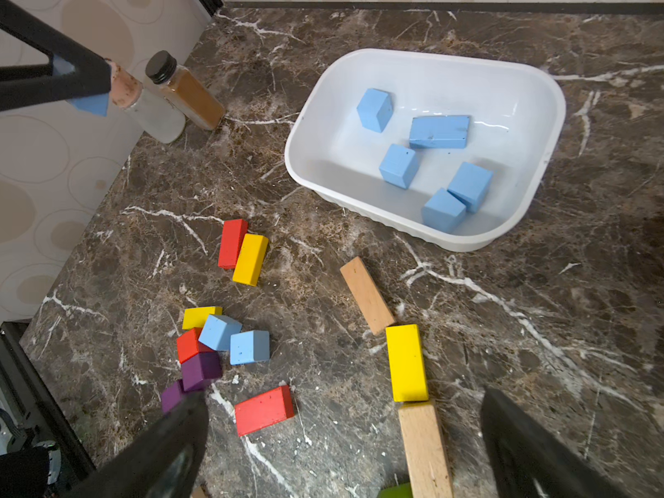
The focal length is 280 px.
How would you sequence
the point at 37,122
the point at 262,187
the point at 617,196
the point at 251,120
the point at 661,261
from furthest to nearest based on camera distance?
the point at 37,122 → the point at 251,120 → the point at 262,187 → the point at 617,196 → the point at 661,261

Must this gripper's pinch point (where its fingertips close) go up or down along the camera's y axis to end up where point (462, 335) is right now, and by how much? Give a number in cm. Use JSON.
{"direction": "down", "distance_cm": 2.4}

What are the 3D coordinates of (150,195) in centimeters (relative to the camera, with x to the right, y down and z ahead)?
(-31.1, -8.6, 49.1)

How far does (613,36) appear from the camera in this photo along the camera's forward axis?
0.275m

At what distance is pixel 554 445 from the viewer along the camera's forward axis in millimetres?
67

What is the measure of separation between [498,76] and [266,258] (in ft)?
1.007

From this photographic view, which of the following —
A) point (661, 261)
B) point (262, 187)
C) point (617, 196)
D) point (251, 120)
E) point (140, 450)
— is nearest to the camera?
point (140, 450)

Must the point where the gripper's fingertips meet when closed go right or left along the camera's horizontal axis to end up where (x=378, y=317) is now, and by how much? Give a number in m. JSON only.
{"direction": "right", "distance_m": 0.042}

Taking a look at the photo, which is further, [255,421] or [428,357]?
[255,421]

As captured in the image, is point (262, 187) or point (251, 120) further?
point (251, 120)

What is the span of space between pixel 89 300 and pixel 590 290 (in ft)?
2.182

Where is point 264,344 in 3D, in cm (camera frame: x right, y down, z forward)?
(-7.5, 10.0, 31.7)

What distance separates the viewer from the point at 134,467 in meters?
0.067

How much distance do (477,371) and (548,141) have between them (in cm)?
18.6

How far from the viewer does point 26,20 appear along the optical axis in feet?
0.440

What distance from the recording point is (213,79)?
51.9 centimetres

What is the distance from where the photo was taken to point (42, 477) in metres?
0.368

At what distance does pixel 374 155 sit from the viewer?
1.118ft

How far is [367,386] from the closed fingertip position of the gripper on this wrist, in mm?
195

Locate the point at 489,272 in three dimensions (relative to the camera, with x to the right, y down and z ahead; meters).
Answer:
(0.150, 0.021, 0.259)

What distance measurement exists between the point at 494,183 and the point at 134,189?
571mm

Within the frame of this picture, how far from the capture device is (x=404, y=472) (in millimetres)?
242

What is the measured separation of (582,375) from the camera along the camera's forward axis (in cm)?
21.4

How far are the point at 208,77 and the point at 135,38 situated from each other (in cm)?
17.7

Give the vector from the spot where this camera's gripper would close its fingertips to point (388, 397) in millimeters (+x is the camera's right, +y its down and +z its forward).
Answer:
(50, 81, 168)

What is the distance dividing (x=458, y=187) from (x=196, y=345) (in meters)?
0.325

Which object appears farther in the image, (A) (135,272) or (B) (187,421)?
(A) (135,272)
